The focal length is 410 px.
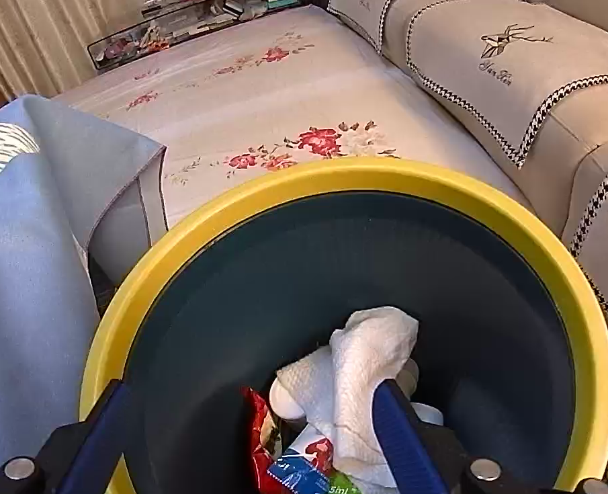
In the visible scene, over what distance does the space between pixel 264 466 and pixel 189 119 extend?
129.3 cm

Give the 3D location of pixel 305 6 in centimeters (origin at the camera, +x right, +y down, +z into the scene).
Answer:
(4.6, -132.3, 199.8)

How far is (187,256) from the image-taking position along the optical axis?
8.51 inches

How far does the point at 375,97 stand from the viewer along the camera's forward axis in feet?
3.933

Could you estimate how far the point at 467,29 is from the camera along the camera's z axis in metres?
0.847

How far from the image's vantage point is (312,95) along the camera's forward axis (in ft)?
4.188

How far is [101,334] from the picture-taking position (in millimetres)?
177

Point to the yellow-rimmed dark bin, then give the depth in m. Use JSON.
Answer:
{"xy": [585, 300], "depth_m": 0.148}

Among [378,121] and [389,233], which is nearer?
[389,233]

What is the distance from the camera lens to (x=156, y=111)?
143.8cm

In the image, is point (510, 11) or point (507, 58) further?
point (510, 11)

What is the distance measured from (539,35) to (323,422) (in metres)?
0.938

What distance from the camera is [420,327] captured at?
282mm

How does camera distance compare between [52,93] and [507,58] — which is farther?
[52,93]

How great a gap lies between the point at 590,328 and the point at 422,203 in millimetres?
111

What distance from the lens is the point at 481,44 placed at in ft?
2.620

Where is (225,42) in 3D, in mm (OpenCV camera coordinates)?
(-351, -1000, 1809)

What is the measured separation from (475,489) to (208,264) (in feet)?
0.609
